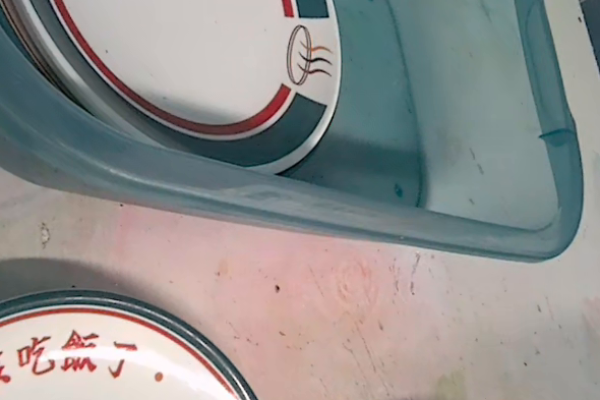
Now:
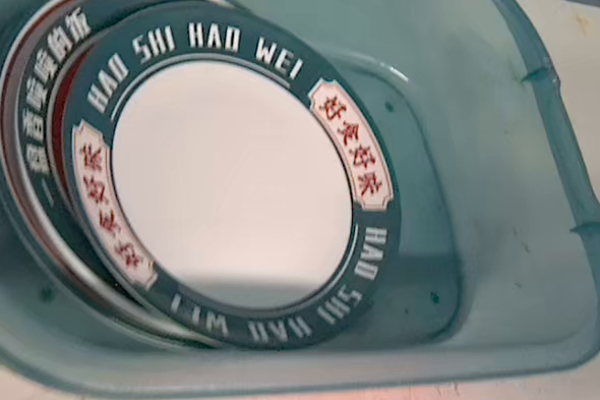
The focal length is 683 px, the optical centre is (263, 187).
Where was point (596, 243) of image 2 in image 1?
[562, 152]
